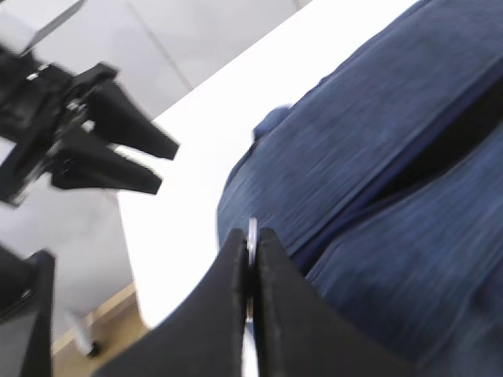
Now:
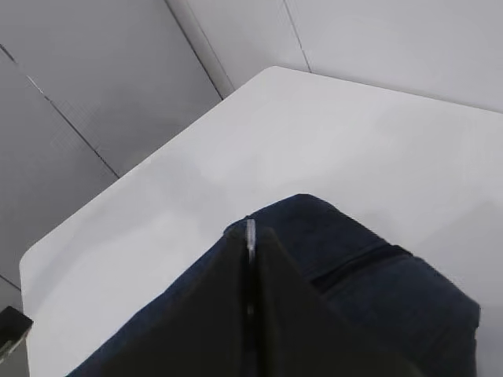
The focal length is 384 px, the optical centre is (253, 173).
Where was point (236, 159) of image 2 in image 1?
[325, 63]
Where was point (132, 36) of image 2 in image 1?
out of view
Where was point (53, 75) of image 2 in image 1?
out of view
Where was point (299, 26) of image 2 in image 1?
out of view
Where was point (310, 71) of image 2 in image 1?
out of view
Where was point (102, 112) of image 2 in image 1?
[178, 20]
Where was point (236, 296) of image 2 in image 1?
on the gripper
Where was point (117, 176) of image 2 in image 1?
[190, 89]
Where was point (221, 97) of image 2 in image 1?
[298, 9]
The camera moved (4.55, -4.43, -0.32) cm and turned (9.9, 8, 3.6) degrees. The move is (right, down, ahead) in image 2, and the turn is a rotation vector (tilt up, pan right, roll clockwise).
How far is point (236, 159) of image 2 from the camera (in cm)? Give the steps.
Match in image 1: (325, 63)
Lens distortion: small
Without the rotation = (325, 63) rotated by (-9.9, -8, -3.6) degrees = (264, 131)
Shift in x = 264 − 236 = 28 px
Pixels from centre = 264 − 253 = 11 px
Depth = (focal length × move right − pixels from centre × move ahead) / shift = (384 × 4.55 − 11 × (-0.32)) / 28 = (1747.2 − (-3.52)) / 28 = 1750.72 / 28 = 62.5 cm
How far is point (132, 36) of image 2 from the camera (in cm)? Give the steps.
Match in image 1: out of view, so can't triangulate
Depth ≈ 102.1 cm
